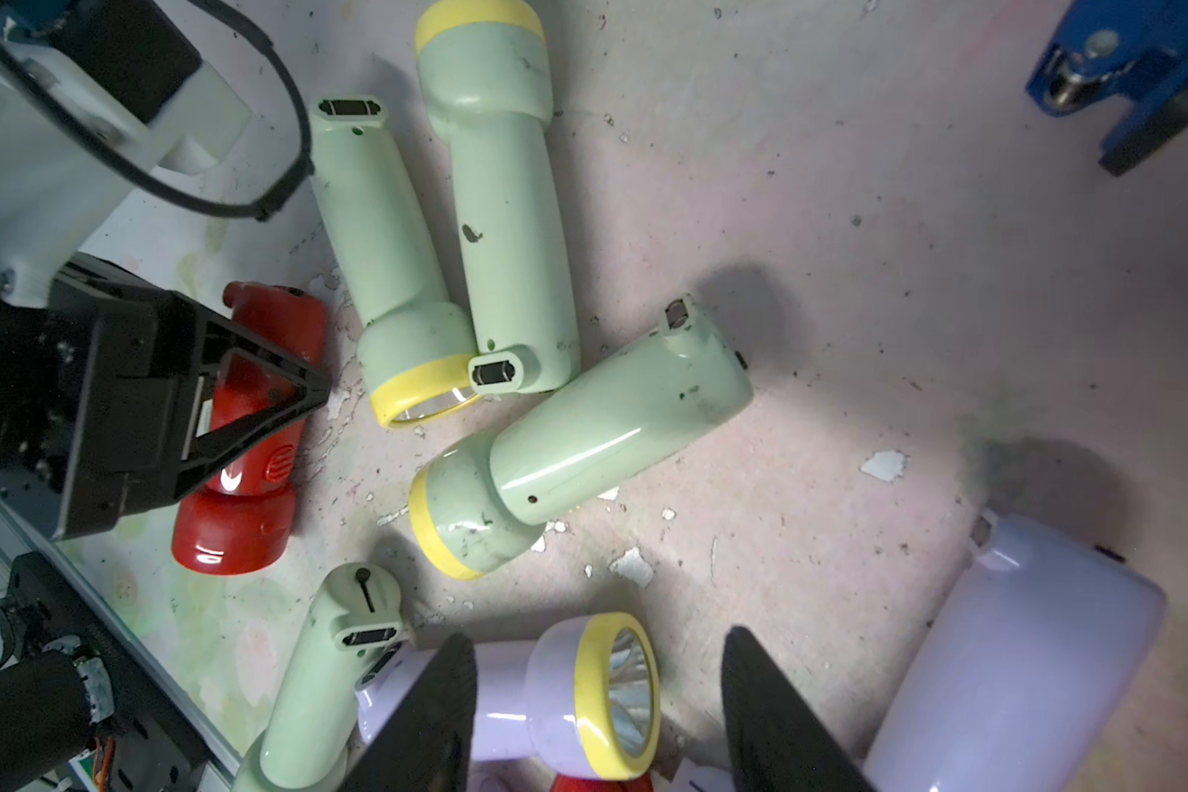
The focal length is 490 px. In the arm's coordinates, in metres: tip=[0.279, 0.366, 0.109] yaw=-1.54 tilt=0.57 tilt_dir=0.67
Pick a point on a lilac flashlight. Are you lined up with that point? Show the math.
Lilac flashlight: at (562, 689)
Spot straight below the gripper: (681, 511)
Gap right in the image: about -0.030 m
Gap up in the image: about -0.047 m
Image right, in the arm's axes = (cos(yaw), sin(yaw)) = (cos(-1.54), sin(-1.54)) = (0.031, -1.000)
Image up, in the arm's axes = (-sin(yaw), cos(yaw)) = (1.000, 0.031)
Move = gap right * image right + gap up * image up = -0.030 * (0.031, -1.000) + (-0.047) * (1.000, 0.031) = (-0.048, 0.029) m
New position = tip + move = (0.279, 0.366) + (-0.048, 0.029) = (0.231, 0.395) m
Length of the move = sqrt((-0.048)^2 + 0.029^2) = 0.056 m
Lined up (within 0.02 m)? 0.056 >= 0.02, so no
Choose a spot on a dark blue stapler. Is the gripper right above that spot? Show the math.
Dark blue stapler: at (1154, 42)
Spot straight below the gripper: (681, 511)
Gap right in the image: about 0.111 m
Gap up in the image: about 0.119 m
Image right, in the arm's axes = (cos(yaw), sin(yaw)) = (cos(-1.54), sin(-1.54)) = (0.031, -1.000)
Image up, in the arm's axes = (-sin(yaw), cos(yaw)) = (1.000, 0.031)
Move = gap right * image right + gap up * image up = 0.111 * (0.031, -1.000) + 0.119 * (1.000, 0.031) = (0.122, -0.107) m
New position = tip + move = (0.279, 0.366) + (0.122, -0.107) = (0.401, 0.259) m
Length of the move = sqrt(0.122^2 + (-0.107)^2) = 0.162 m
Lined up (within 0.02 m)? 0.162 >= 0.02, so no
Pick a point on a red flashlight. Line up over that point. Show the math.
Red flashlight: at (239, 523)
Spot straight below the gripper: (681, 511)
Gap right in the image: about -0.190 m
Gap up in the image: about -0.017 m
Image right, in the arm's axes = (cos(yaw), sin(yaw)) = (cos(-1.54), sin(-1.54)) = (0.031, -1.000)
Image up, in the arm's axes = (-sin(yaw), cos(yaw)) = (1.000, 0.031)
Move = gap right * image right + gap up * image up = -0.190 * (0.031, -1.000) + (-0.017) * (1.000, 0.031) = (-0.023, 0.189) m
New position = tip + move = (0.279, 0.366) + (-0.023, 0.189) = (0.256, 0.555) m
Length of the move = sqrt((-0.023)^2 + 0.189^2) = 0.190 m
Lined up to begin with (within 0.02 m)? 0.190 >= 0.02, so no
